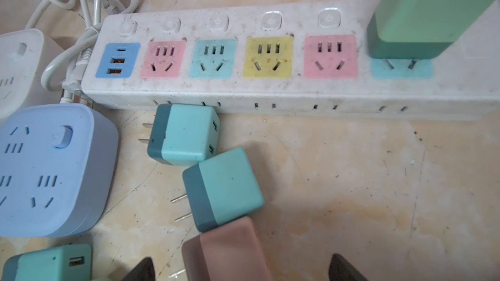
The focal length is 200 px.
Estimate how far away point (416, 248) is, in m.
0.123
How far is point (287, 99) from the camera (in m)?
0.137
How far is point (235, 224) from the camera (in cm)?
12.1
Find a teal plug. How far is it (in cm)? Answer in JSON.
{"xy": [43, 276], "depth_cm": 13.0}
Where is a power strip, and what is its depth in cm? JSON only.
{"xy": [282, 59], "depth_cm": 14.1}
